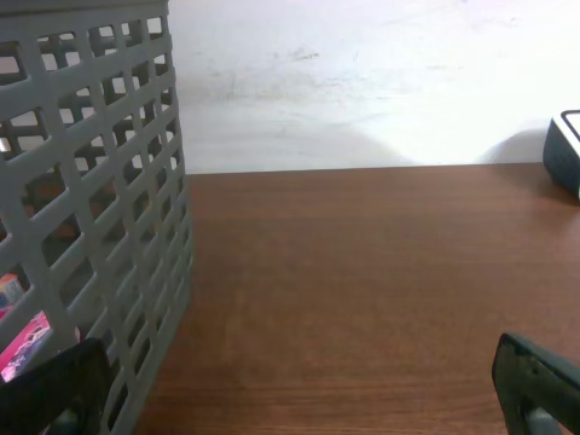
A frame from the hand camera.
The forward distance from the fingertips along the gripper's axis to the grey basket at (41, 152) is 7.1 centimetres.
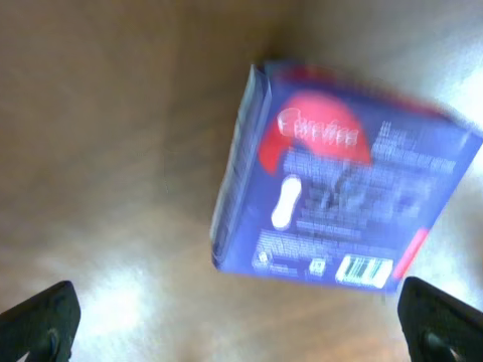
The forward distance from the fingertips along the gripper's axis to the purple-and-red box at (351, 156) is 8.4 centimetres.
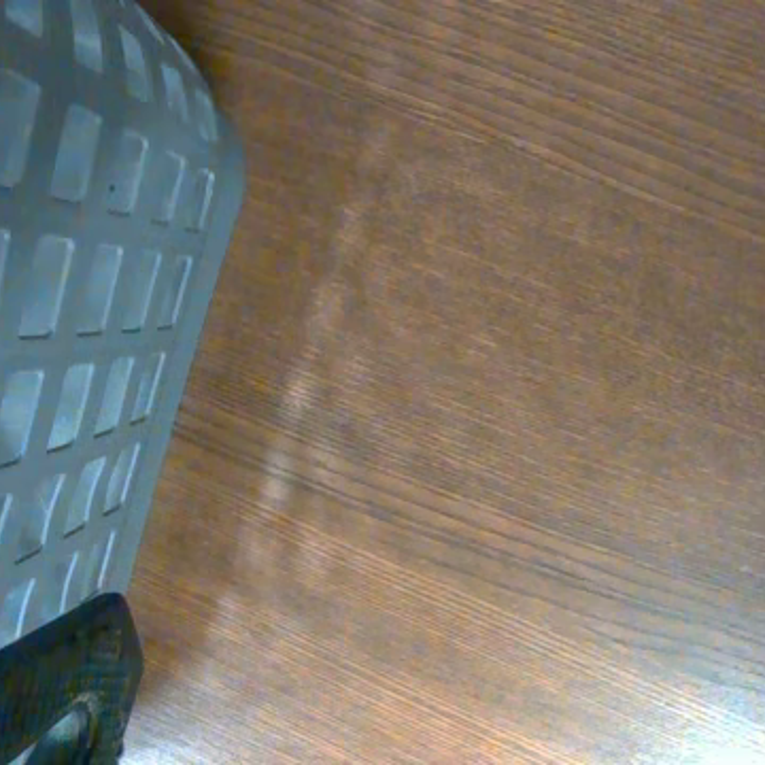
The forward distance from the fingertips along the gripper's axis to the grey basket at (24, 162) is 9.4 centimetres.
